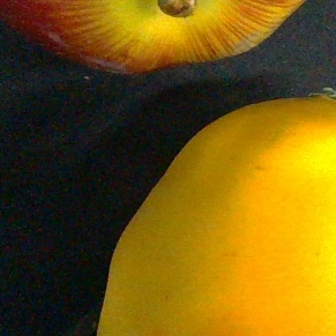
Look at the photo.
**Question:** Depth of the mango at (275,300) from the viewer in cm? Answer in JSON.
**Answer:** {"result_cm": 6.2}

**Question:** The surface at (222,250) — depth in cm? Answer in JSON.
**Answer:** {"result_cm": 6.6}

**Question:** From this vantage point, how far off is the surface at (265,308) in cm? Answer in JSON.
**Answer:** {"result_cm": 6.2}

**Question:** Could you figure out which of the surface at (248,61) and the surface at (332,312) is farther away? Answer in JSON.
**Answer:** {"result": "surface at (248,61)"}

**Question:** The surface at (284,138): less than 11 centimeters from camera? Answer in JSON.
**Answer:** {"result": true}

**Question:** Estimate depth: the surface at (225,30). Report lengths in cm. Answer in JSON.
**Answer:** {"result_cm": 9.1}

**Question:** How distant is the surface at (265,308) from the mango at (275,300) in cm? Answer in JSON.
**Answer:** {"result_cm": 0.2}

**Question:** Not the pixel distance, the real one: how far is the surface at (171,95) from the surface at (248,61) in cm? Answer in JSON.
**Answer:** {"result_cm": 2.2}

